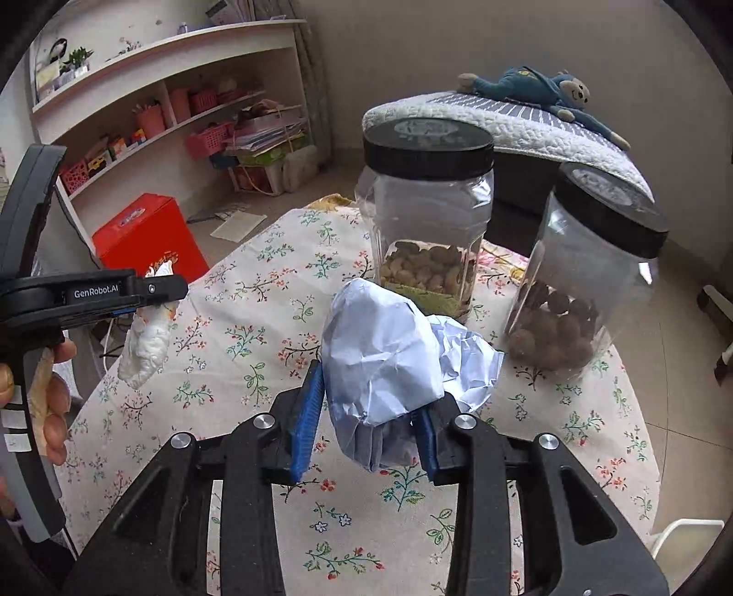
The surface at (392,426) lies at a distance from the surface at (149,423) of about 26.6 cm.
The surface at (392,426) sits 9.6 cm from the camera.
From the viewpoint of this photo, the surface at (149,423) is 20.3 cm away.
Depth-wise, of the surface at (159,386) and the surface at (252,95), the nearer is the surface at (159,386).
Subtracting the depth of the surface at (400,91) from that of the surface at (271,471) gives -79.1 cm.
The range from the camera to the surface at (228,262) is 36.3 cm.
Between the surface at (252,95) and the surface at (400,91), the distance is 63.8 cm.
